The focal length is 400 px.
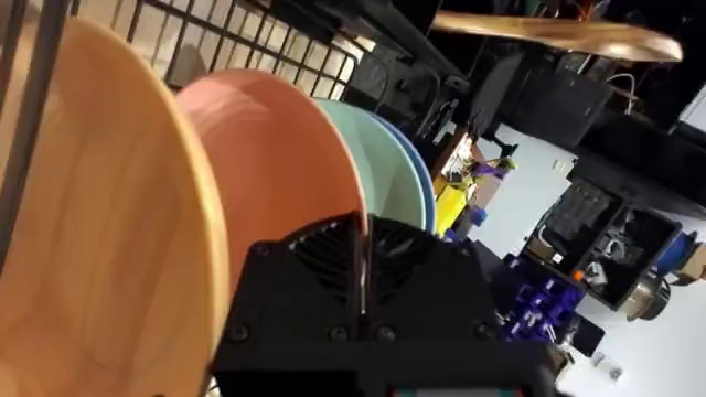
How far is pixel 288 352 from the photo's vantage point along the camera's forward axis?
10.6cm

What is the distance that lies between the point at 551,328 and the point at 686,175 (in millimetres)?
2018

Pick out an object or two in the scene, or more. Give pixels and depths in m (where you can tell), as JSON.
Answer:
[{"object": "wires", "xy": [221, 44]}, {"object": "teal plate", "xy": [385, 165], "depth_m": 0.315}, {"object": "orange-tan plate", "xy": [99, 221]}]

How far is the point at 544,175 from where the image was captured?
426.3 cm

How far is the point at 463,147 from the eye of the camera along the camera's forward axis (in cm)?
152.8

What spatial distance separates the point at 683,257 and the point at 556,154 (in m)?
1.513

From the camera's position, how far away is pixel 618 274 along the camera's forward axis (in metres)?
4.123

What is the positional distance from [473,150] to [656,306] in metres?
3.639

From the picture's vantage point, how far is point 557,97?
3400 millimetres

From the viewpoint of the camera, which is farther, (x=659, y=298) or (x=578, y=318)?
(x=578, y=318)

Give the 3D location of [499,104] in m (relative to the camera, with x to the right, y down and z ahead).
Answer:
(1.132, -0.710, 3.230)

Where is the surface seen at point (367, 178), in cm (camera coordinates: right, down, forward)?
(0.8, -1.2, 32.4)

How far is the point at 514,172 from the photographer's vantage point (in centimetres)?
439.0

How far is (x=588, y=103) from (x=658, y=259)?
1.875 metres

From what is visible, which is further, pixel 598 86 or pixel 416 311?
pixel 598 86

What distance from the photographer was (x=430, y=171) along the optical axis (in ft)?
5.007

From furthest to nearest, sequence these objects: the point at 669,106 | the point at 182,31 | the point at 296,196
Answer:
the point at 669,106 → the point at 182,31 → the point at 296,196

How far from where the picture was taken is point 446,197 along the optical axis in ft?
5.659
